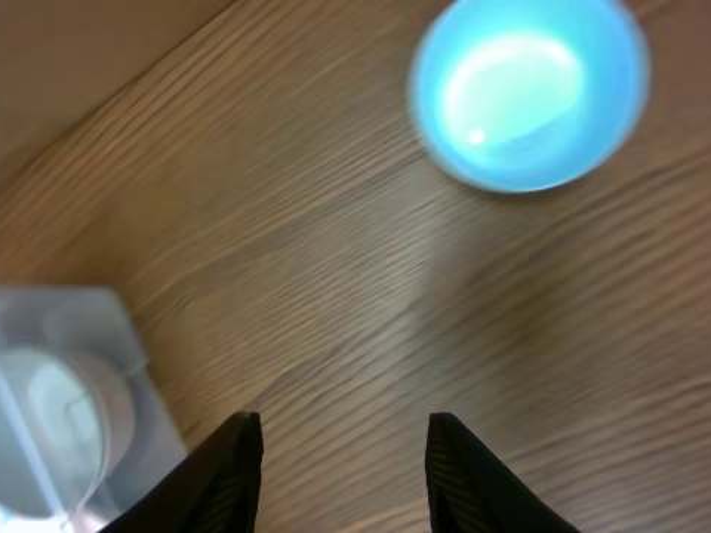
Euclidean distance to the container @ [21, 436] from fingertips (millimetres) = 358
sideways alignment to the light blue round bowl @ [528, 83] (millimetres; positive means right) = +122
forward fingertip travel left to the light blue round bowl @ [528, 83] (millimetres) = 256
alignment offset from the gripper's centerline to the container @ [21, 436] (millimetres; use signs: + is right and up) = -233, -190
